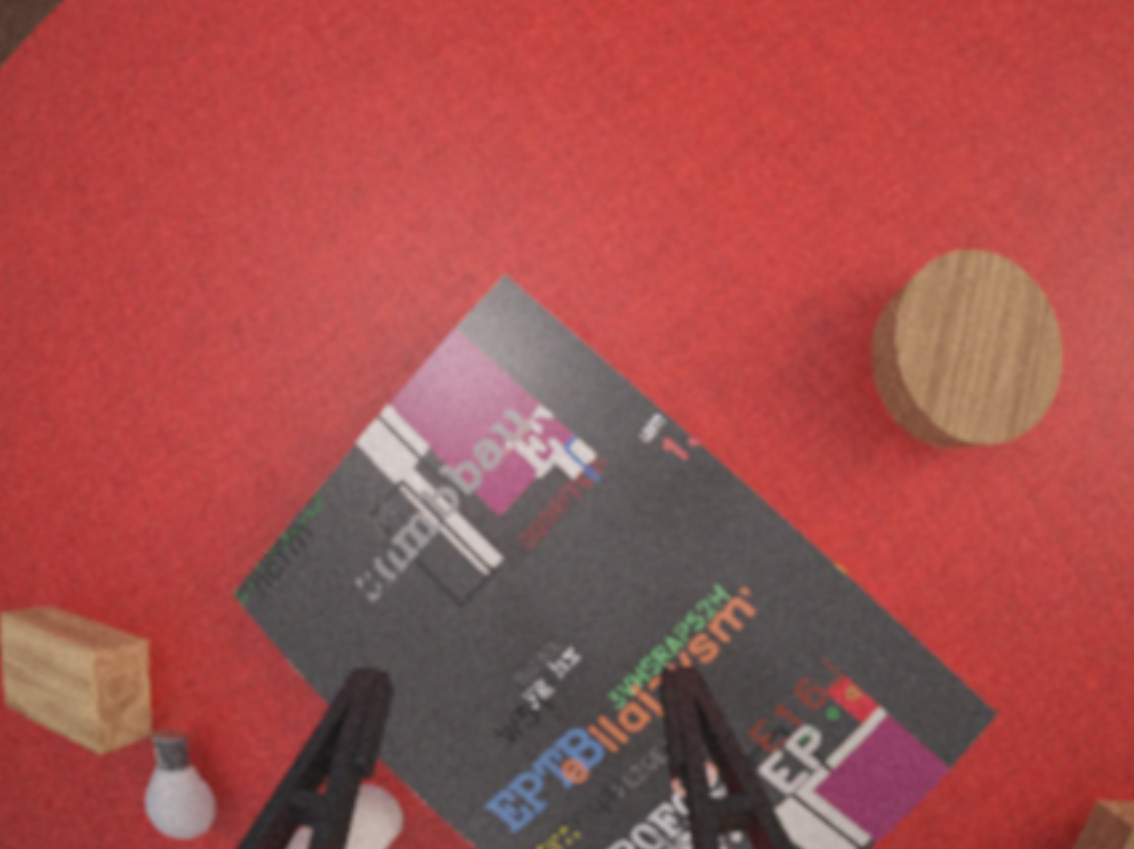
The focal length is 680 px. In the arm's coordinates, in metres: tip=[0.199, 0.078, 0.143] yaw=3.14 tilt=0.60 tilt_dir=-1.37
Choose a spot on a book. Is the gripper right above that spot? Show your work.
Book: at (565, 618)
Going straight down, the gripper lands at: (565, 628)
Error right in the picture ≈ 0.000 m
Error up in the picture ≈ 0.002 m
Picture right, in the arm's axes = (cos(yaw), sin(yaw)) = (cos(3.14), sin(3.14)) = (-1.000, 0.002)
Picture up, in the arm's axes = (-sin(yaw), cos(yaw)) = (-0.002, -1.000)
Move = error right × picture right + error up × picture up = 0.000 × (-1.000, 0.002) + 0.002 × (-0.002, -1.000) = (0.000, -0.002) m
New position = tip + move = (0.199, 0.078) + (0.000, -0.002) = (0.199, 0.076) m
Distance to move = √(0.000² + (-0.002)²) = 0.002 m
Lined up (within 0.02 m)? 0.002 < 0.02, so yes
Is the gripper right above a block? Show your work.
Block: at (75, 677)
Going straight down, the gripper lands at: (565, 628)
Error right in the picture ≈ -0.159 m
Error up in the picture ≈ -0.029 m
Picture right, in the arm's axes = (cos(yaw), sin(yaw)) = (cos(3.14), sin(3.14)) = (-1.000, 0.002)
Picture up, in the arm's axes = (-sin(yaw), cos(yaw)) = (-0.002, -1.000)
Move = error right × picture right + error up × picture up = -0.159 × (-1.000, 0.002) + (-0.029) × (-0.002, -1.000) = (0.159, 0.029) m
New position = tip + move = (0.199, 0.078) + (0.159, 0.029) = (0.358, 0.107) m
Distance to move = √(0.159² + 0.029²) = 0.162 m
Lined up (within 0.02 m)? 0.162 ≥ 0.02, so no
